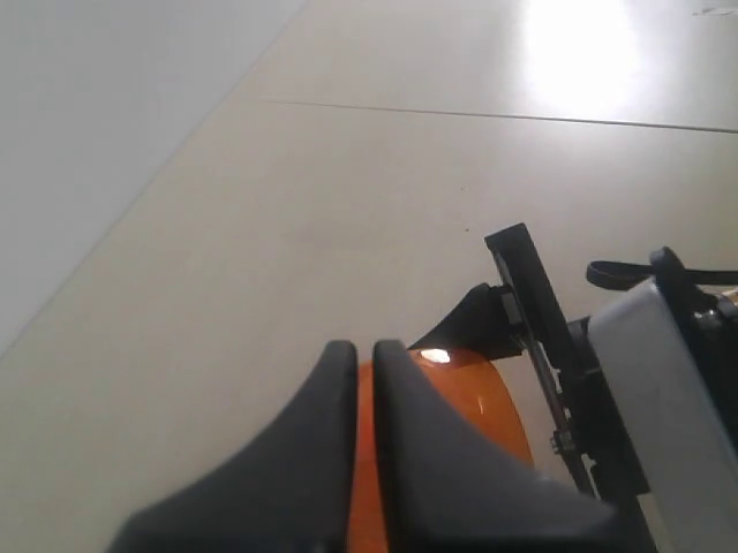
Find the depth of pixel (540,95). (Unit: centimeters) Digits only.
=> 66.7
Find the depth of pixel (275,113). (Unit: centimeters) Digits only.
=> 71.9
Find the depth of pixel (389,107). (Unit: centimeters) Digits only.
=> 69.4
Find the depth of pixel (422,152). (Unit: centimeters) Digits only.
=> 62.7
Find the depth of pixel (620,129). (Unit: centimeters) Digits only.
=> 60.5
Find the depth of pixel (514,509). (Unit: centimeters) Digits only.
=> 5.7
